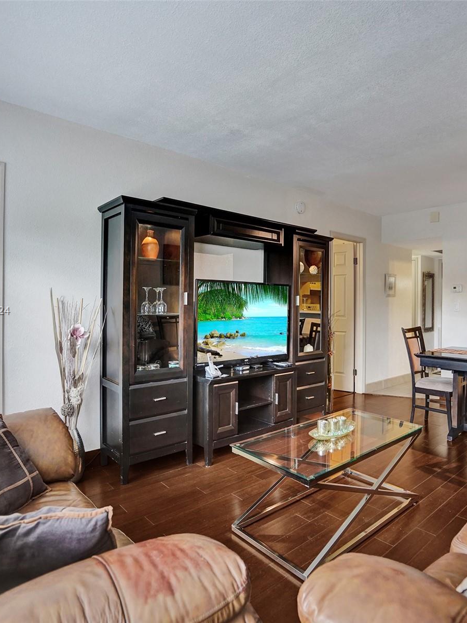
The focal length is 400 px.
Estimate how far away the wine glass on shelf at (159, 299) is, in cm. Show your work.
Edges: (160, 287), (160, 314)
Real span ≈ 22.0 cm
Span in the image = 314 - 287 = 27 px
Distance from the camera = focal length × real span / span in the image = 400 × 22.0 / 27 = 325.9 cm
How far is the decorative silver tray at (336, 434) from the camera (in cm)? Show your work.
Edges: (308, 435), (354, 428)
Real span ≈ 27.8 cm
Span in the image = √((354 - 308)² + (435 - 428)²) = 47 px
Distance from the camera = focal length × real span / span in the image = 400 × 27.8 / 47 = 236.6 cm
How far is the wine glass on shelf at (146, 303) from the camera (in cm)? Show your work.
Edges: (147, 286), (145, 315)
Real span ≈ 22.1 cm
Span in the image = √((147 - 145)² + (315 - 286)²) = 29 px
Distance from the camera = focal length × real span / span in the image = 400 × 22.1 / 29 = 304.8 cm
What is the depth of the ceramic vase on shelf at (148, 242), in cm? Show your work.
Edges: (150, 229), (150, 259)
Real span ≈ 22.9 cm
Span in the image = 259 - 229 = 30 px
Distance from the camera = focal length × real span / span in the image = 400 × 22.9 / 30 = 305.3 cm
